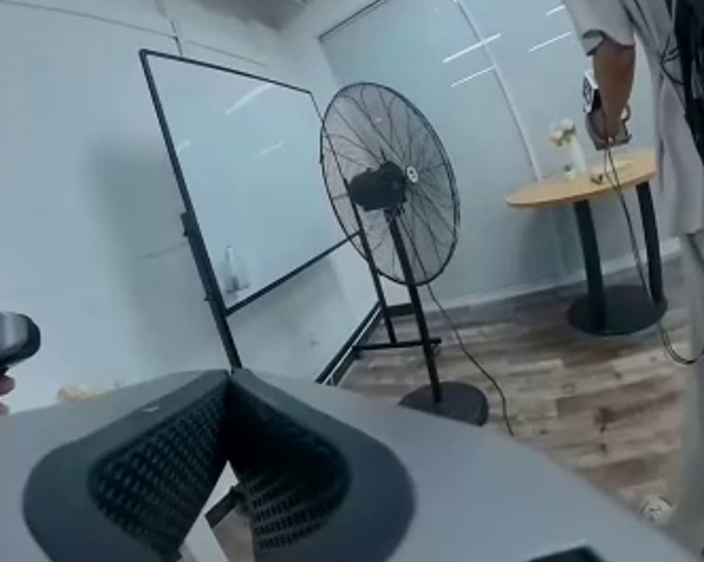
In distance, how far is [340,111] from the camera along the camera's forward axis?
1.130 meters

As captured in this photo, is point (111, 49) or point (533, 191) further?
point (533, 191)

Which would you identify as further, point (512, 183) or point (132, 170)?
point (512, 183)

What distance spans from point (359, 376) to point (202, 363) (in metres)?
1.102

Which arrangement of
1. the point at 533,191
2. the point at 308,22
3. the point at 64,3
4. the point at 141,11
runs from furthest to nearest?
the point at 308,22 → the point at 533,191 → the point at 141,11 → the point at 64,3

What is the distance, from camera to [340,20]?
2068 mm

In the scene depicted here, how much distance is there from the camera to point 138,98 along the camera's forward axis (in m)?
0.958

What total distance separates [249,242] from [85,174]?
2.001ft

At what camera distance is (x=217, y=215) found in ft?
2.982

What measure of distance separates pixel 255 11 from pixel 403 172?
211.7 cm

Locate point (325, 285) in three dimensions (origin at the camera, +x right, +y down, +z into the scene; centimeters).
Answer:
(-16.1, 2.8, 205.7)

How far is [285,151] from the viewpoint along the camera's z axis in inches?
52.56

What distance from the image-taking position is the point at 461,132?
2.183 m

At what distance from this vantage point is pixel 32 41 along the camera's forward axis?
0.530 meters

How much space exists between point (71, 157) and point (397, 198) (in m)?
1.183

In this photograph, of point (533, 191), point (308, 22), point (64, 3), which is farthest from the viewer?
point (308, 22)

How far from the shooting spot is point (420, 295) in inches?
105.74

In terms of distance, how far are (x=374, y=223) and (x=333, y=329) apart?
918 mm

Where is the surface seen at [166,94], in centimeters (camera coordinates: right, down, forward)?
(-55.0, -57.7, 76.6)

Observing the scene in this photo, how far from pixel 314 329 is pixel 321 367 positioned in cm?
21.7

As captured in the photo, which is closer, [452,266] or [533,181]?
[533,181]

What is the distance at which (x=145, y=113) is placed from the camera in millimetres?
986

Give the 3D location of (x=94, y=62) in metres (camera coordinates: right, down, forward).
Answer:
(-0.942, -0.827, 0.767)
